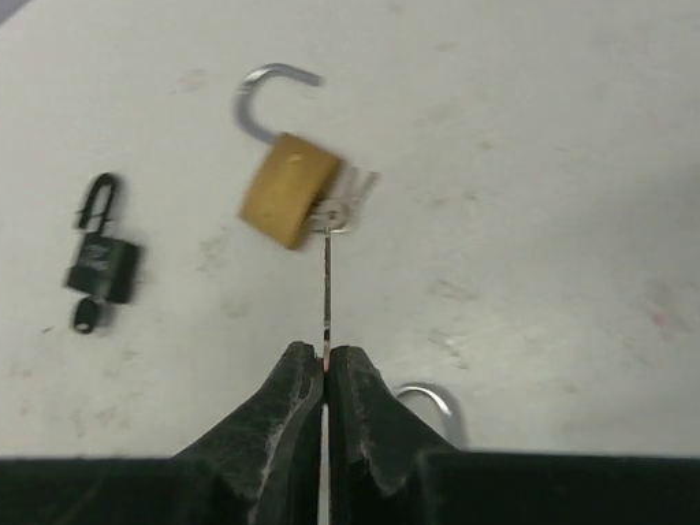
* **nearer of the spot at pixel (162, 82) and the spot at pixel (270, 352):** The spot at pixel (270, 352).
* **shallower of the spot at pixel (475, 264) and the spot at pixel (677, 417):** The spot at pixel (677, 417).
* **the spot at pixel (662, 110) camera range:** 0.304 m.
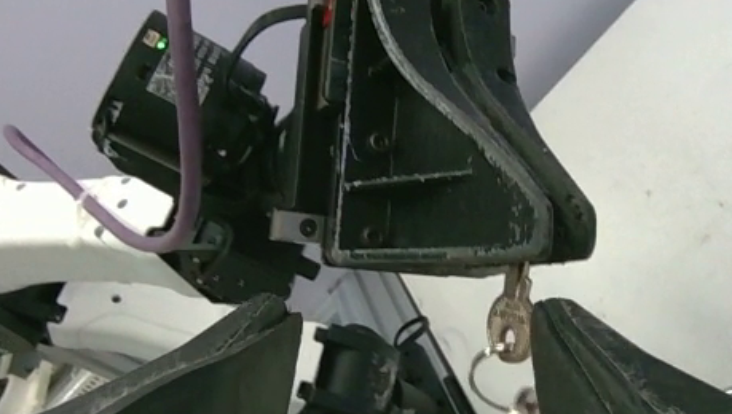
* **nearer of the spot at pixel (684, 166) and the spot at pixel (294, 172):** The spot at pixel (294, 172).
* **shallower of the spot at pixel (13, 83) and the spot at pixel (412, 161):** The spot at pixel (412, 161).
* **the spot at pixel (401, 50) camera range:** 0.202 m.
